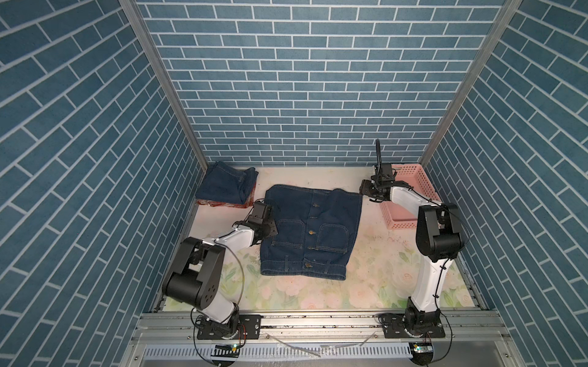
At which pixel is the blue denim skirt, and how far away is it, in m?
(222, 183), 1.060 m
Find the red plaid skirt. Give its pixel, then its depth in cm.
(244, 205), 105.1 cm
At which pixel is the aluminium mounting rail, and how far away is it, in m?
(151, 328), 0.762 m
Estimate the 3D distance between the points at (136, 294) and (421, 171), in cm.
128.2
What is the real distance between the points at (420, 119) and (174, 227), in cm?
122.2
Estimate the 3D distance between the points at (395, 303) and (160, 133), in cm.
109.3
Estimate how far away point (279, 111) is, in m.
1.02
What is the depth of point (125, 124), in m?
0.72
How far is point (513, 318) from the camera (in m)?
0.73
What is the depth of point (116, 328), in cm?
67.6
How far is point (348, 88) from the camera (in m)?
0.94
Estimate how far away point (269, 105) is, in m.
1.00
